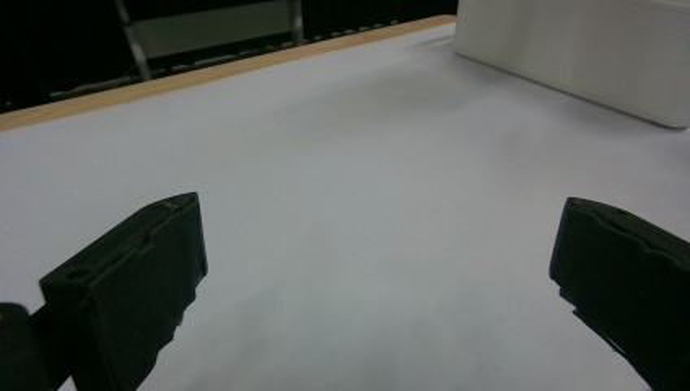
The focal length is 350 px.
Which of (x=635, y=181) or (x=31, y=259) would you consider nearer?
(x=31, y=259)

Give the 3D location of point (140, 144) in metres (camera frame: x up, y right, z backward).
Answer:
(0.042, -0.167, -0.288)

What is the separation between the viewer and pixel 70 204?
0.23 meters

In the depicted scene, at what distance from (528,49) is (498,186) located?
21.4cm

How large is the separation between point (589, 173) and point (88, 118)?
42.7 cm

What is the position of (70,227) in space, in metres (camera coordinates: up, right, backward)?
(-0.020, -0.168, -0.215)

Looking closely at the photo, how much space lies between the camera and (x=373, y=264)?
197mm

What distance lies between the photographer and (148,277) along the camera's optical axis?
0.07 metres

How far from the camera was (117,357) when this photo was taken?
0.06 metres

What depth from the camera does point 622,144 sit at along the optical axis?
297 mm

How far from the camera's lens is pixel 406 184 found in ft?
0.82

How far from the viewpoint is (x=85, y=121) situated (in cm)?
31.5

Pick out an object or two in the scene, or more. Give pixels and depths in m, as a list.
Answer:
- white tray (586,56): 0.337 m

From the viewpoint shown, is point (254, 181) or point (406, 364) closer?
point (406, 364)

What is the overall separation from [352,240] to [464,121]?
0.593 feet

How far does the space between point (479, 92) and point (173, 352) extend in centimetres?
35.6

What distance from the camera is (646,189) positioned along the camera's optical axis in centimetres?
25.1

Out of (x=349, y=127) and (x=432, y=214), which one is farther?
(x=349, y=127)
